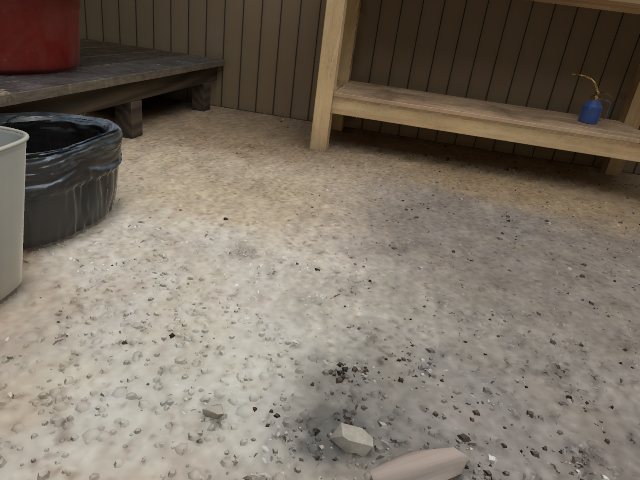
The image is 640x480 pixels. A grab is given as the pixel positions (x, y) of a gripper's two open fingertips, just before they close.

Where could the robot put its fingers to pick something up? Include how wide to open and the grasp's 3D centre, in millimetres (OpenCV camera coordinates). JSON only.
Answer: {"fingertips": [[208, 405], [226, 424]], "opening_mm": 44, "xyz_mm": [-144, 243, 685]}

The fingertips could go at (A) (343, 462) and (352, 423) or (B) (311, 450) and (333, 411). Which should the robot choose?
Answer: A

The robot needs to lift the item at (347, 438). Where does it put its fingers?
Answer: [[338, 462], [359, 422]]

